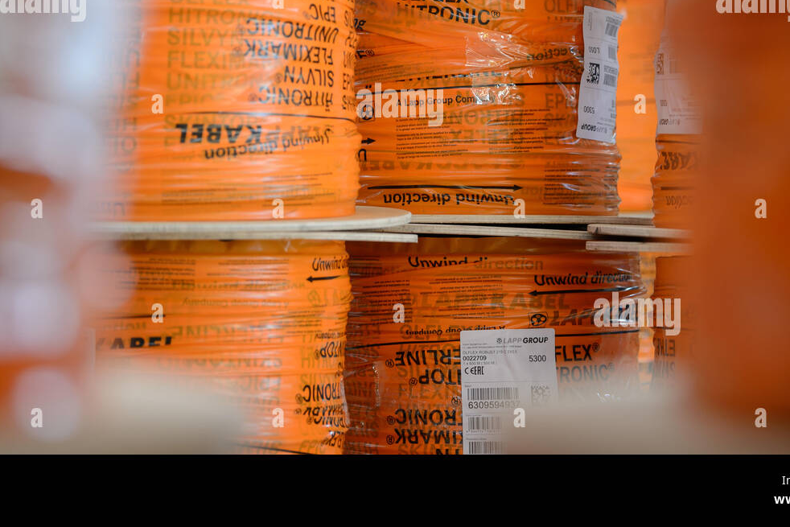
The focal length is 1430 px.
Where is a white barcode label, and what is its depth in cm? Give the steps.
Pixel: (598, 76)
Endpoints: (595, 139), (602, 10)
Size in the image = √((602 − 595)² + (139 − 10)²) = 129 px
True size ≈ 19.2 cm
Depth = focal length × true size / size in the image = 1430 × 19.2 / 129 = 212.8 cm
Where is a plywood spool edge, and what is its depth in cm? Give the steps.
Pixel: (253, 227)
Endpoints: (92, 233), (409, 220)
Size in the image = √((409 − 92)² + (233 − 220)²) = 317 px
True size ≈ 37.3 cm
Depth = focal length × true size / size in the image = 1430 × 37.3 / 317 = 168.3 cm
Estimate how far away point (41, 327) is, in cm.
107.3
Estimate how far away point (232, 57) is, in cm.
173.6
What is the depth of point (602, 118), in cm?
213.1
